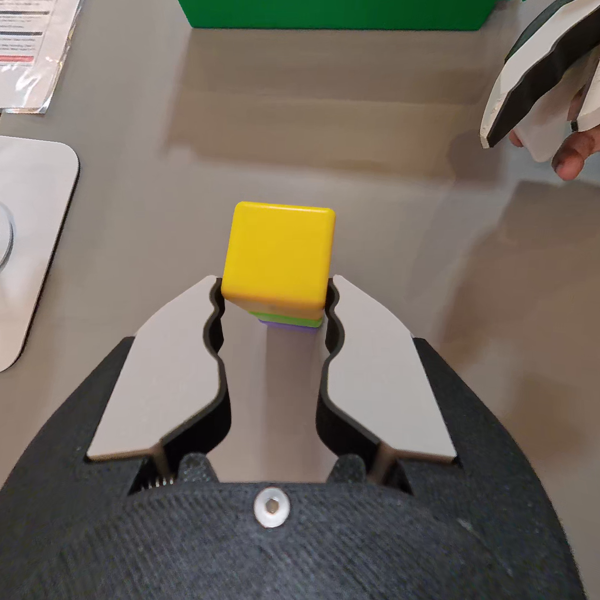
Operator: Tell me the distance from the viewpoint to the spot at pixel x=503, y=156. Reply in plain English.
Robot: Along the camera's viewing axis, the spot at pixel x=503, y=156 is 9.9 in out.
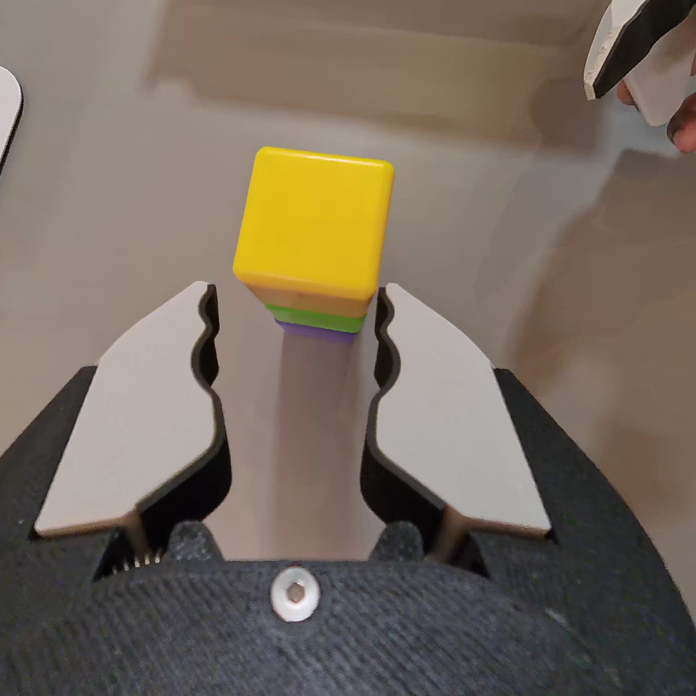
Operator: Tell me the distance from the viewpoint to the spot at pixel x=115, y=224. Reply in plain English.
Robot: Along the camera's viewing axis, the spot at pixel x=115, y=224 is 9.4 in out.
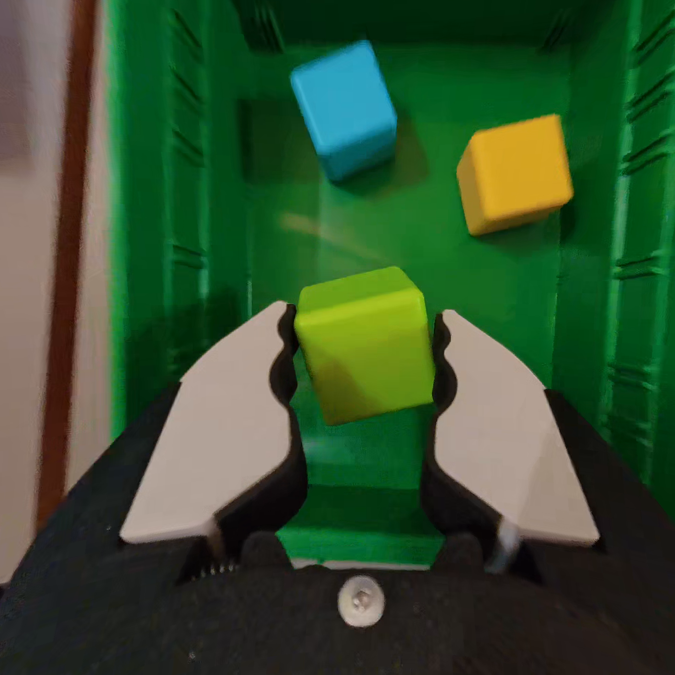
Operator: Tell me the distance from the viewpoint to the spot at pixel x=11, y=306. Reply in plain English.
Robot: Along the camera's viewing axis, the spot at pixel x=11, y=306 is 10.6 in out.
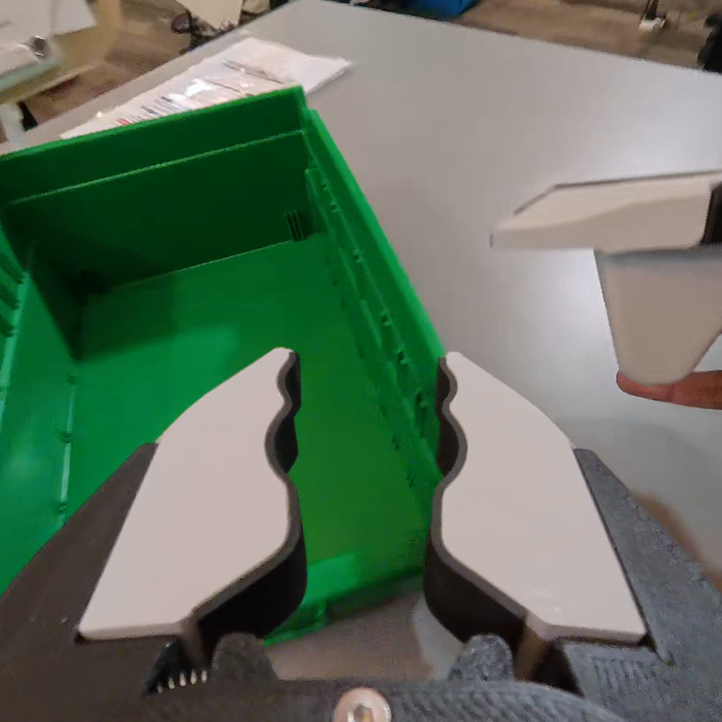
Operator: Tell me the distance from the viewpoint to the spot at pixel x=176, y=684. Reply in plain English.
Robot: Along the camera's viewing axis, the spot at pixel x=176, y=684 is 2.4 in out.
